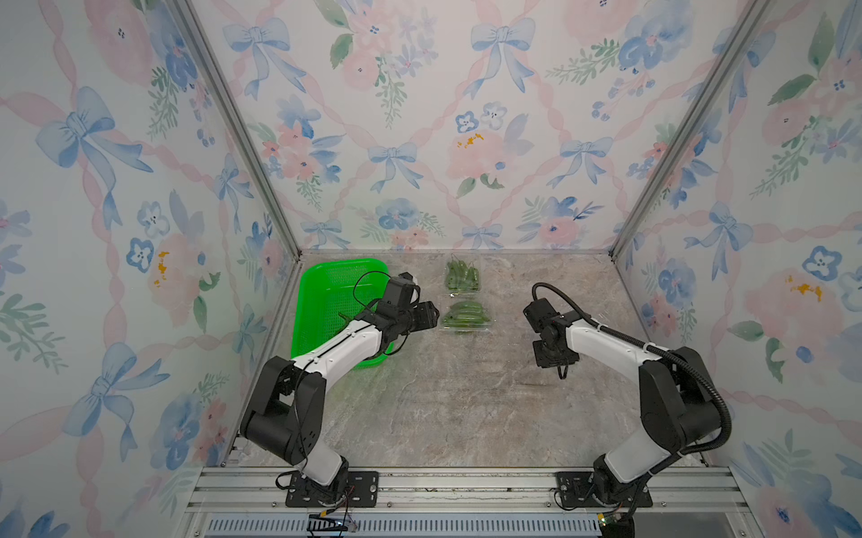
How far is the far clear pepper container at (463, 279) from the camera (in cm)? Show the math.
Endpoints: (444, 275), (482, 283)
Real size ≈ 12.8 cm
Size in pixels = √((482 − 444)² + (283 − 275)²) = 39 px
Focal length ≈ 340 px
Distance = focal length × real size / size in pixels = 340 × 12.8 / 39 = 111.6 cm
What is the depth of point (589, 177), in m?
1.04
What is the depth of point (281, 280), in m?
1.18
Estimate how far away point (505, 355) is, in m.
0.97
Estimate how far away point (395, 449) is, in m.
0.82
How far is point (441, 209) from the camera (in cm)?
112.1
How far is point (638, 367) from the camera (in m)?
0.49
